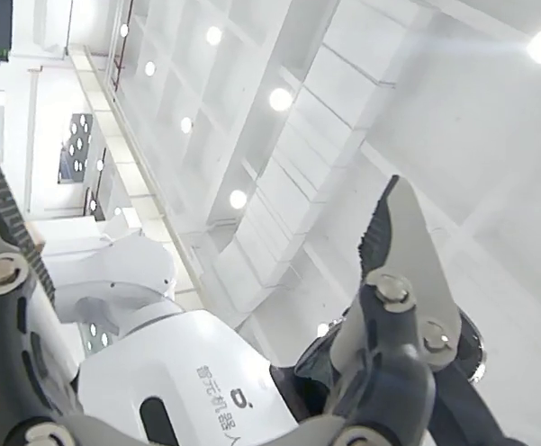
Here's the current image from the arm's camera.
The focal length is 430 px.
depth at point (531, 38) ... 5.75 m
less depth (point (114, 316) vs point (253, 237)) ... point (114, 316)
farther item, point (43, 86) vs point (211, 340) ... point (43, 86)
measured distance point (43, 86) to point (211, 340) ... 8.90 m
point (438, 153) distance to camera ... 6.74 m
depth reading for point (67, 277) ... 0.55 m
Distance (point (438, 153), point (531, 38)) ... 1.89 m
